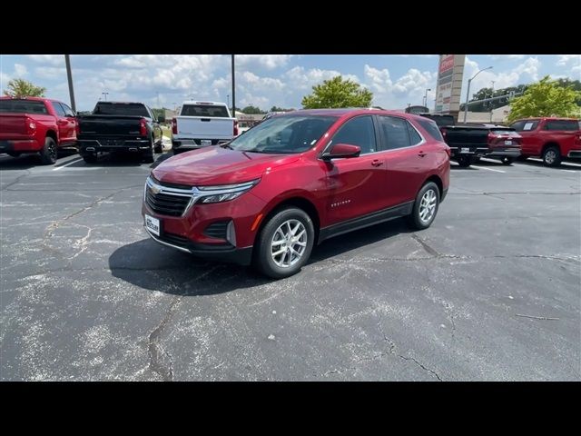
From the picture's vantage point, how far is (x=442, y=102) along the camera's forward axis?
32875 mm

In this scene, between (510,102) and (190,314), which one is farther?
(510,102)

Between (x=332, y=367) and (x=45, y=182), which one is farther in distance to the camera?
(x=45, y=182)

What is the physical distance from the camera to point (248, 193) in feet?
11.3

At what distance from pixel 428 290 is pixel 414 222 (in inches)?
81.1

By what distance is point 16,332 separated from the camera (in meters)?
2.83

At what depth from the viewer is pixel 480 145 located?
544 inches

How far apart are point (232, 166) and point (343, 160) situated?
1.37m

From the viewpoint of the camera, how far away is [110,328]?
9.62 ft

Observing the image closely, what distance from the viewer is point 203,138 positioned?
11.1m

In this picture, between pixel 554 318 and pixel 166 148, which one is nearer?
pixel 554 318

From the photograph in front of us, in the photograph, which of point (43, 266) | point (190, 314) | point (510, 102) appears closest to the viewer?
point (190, 314)

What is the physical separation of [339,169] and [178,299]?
87.7 inches

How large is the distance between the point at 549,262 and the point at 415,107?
2328 centimetres

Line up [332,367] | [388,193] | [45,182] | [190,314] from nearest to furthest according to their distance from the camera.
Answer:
[332,367], [190,314], [388,193], [45,182]

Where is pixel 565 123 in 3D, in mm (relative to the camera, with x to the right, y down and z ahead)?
(11320, -3873, 14891)

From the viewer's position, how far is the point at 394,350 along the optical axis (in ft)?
9.01

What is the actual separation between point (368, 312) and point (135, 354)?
6.42 ft

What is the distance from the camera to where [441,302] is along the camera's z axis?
3.53 metres

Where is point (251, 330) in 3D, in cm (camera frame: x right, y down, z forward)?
(-32, 92, 296)

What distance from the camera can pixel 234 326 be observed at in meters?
3.00

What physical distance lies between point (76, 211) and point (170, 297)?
13.0 ft

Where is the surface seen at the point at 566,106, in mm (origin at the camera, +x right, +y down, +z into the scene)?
(22599, -9091, 29531)
